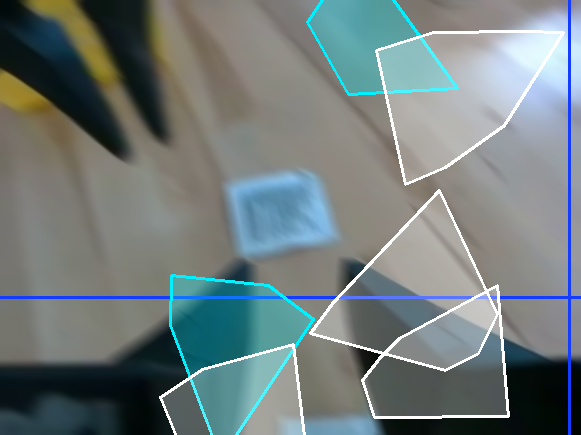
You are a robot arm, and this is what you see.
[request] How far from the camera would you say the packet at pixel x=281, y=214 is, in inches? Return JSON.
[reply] {"estimate_in": 9.2}
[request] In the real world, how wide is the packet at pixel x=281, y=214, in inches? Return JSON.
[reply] {"estimate_in": 2.2}
